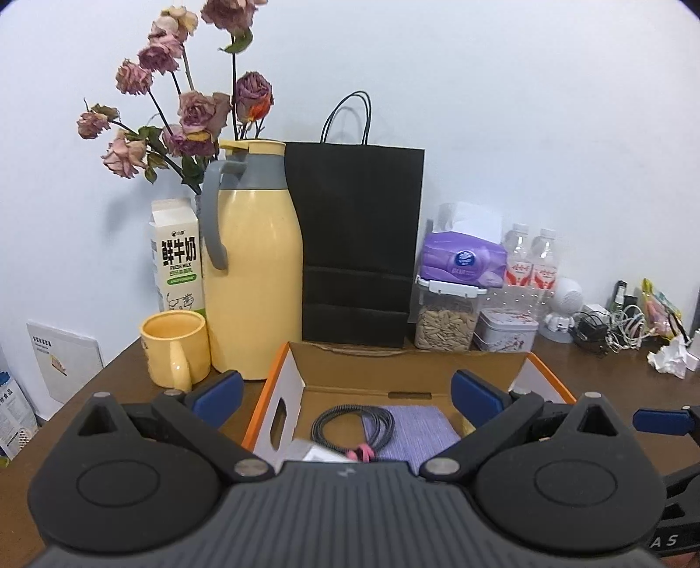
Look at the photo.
In the comparison between the yellow mug near column 174, row 349 and the seed jar near column 446, row 318, the closer to the camera is the yellow mug.
Depth-wise, of the milk carton near column 176, row 258 and the yellow jug near column 251, row 262, the nearer is the yellow jug.
Comparing the spot at column 593, row 474 with the box near column 411, row 364, the object at greater depth is the box near column 411, row 364.
The spot at column 358, row 17 has a depth from the camera of 47.1 centimetres.
The black paper bag near column 357, row 245 lies at roughly 51.3 centimetres from the camera.
The scene depth at the tin near column 506, row 330 is 51.7 centimetres.
